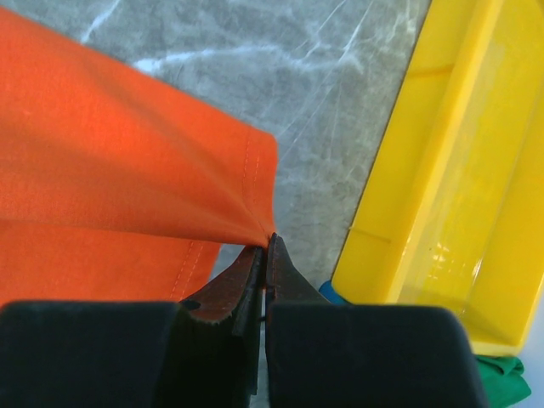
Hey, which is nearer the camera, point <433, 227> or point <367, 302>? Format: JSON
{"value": "point <367, 302>"}
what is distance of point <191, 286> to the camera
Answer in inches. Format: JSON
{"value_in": 7.7}
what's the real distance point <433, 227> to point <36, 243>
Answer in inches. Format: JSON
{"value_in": 12.1}
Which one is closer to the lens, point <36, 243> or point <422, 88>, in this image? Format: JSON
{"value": "point <36, 243>"}
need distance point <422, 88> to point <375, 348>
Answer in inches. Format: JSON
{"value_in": 9.7}
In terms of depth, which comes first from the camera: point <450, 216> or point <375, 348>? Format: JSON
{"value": "point <375, 348>"}
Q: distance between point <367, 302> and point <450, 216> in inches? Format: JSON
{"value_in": 6.8}
